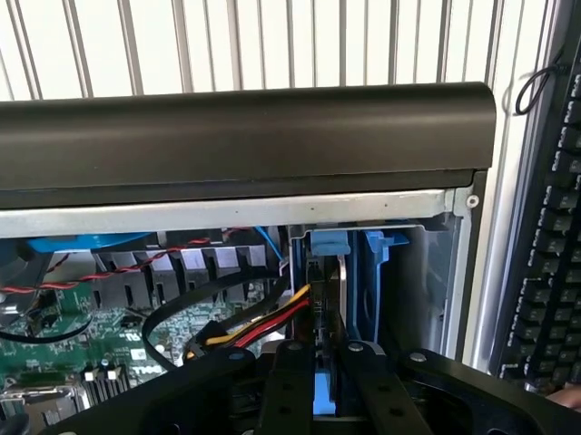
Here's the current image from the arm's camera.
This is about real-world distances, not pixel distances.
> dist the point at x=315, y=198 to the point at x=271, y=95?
4.1 centimeters
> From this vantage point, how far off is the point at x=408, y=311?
It's 21.8 centimeters away.
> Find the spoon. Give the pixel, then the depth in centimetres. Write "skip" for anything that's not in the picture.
skip
